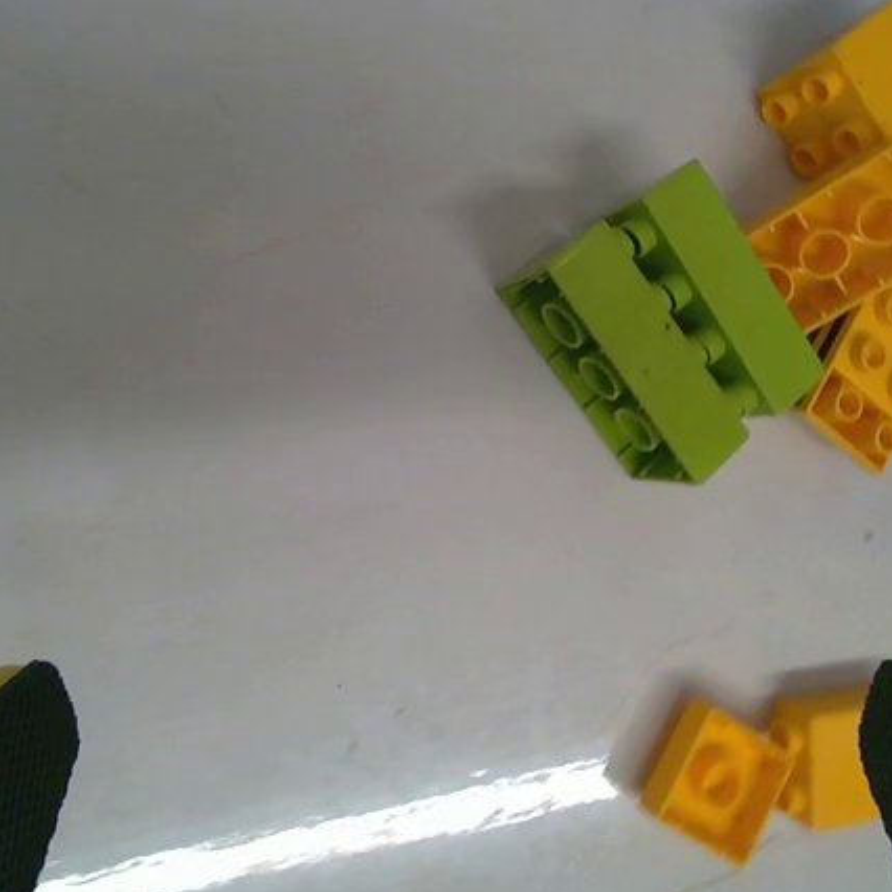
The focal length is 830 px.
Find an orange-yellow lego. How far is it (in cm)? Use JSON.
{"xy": [717, 777], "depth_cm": 21.6}
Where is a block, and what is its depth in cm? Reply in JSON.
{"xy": [865, 91], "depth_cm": 21.4}
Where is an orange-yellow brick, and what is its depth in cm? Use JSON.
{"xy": [815, 729], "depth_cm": 21.9}
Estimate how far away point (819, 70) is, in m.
0.218
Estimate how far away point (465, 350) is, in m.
0.208
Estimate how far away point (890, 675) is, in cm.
8.9
